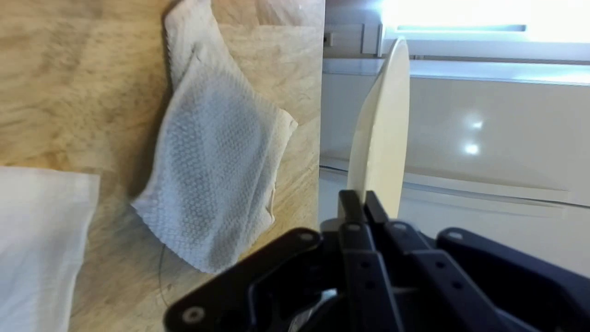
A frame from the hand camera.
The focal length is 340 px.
[request] Identify whichever of point (x=221, y=156) and point (x=143, y=127) lies farther from the camera.
[reply] point (x=221, y=156)
[request] What's the camera's distance to point (x=118, y=243)?
[reply] 22.2 centimetres
[request] How far away does point (x=365, y=211) sit from the point where this was shot?
[reply] 14.4 centimetres
[request] point (x=524, y=197) further than 200 centimetres from cam
[reply] no
[request] does point (x=465, y=145) sit further than 70 centimetres away from the lens
[reply] yes
[request] Range to point (x=432, y=210)?
[reply] 134.2 centimetres
[request] Distance between point (x=143, y=127) and point (x=524, y=197) please
[reply] 137.1 centimetres
